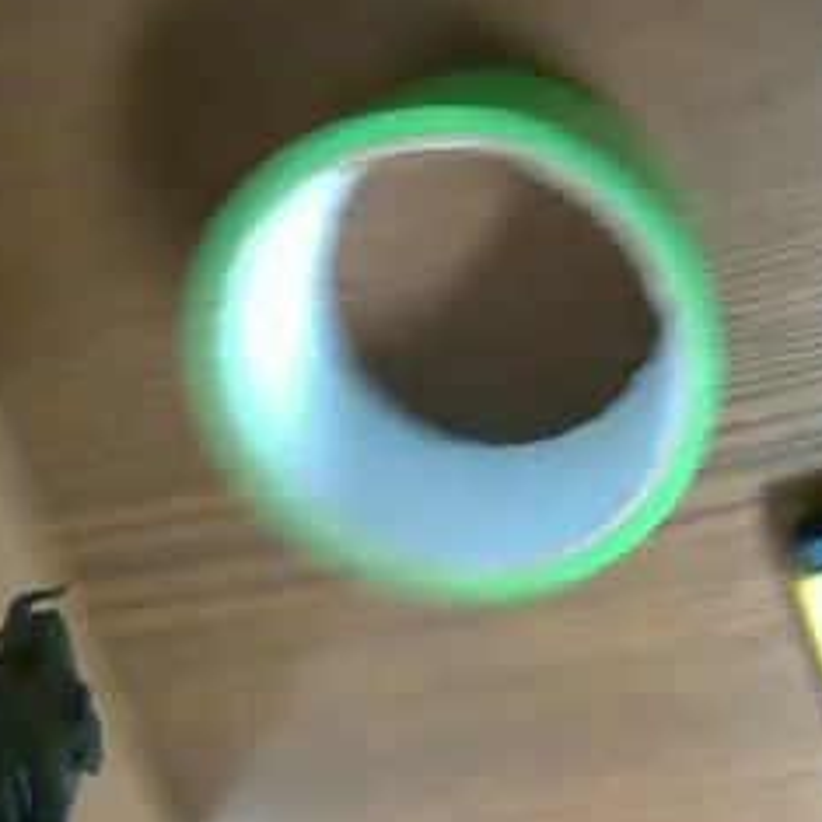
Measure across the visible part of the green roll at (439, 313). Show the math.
True span: about 9.2 cm
Edge pixels: (354, 119), (559, 586)
Span in pixels = sqrt((559 - 354)^2 + (586 - 119)^2) = 510 px
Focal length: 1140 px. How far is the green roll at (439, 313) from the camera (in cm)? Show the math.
Distance from the camera = focal length * true span / span in pixels = 1140 * 9.2 / 510 = 20.6 cm
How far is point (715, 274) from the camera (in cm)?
23.3
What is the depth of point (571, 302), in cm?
23.8
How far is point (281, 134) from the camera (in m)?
0.234
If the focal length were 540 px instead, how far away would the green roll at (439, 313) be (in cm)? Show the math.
Distance from the camera = focal length * true span / span in pixels = 540 * 9.2 / 510 = 9.7 cm
